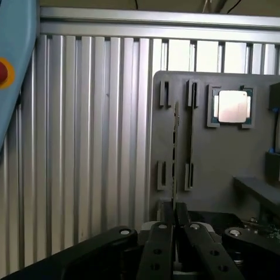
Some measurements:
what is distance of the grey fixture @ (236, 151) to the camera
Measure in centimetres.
About 31.3 centimetres.
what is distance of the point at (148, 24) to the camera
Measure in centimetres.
About 32.0 centimetres.
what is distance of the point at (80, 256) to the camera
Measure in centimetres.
About 8.4 centimetres.
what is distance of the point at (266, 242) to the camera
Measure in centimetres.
About 8.9 centimetres.
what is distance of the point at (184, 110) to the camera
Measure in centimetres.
About 31.4 centimetres.
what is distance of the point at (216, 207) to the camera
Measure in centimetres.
About 31.8 centimetres.
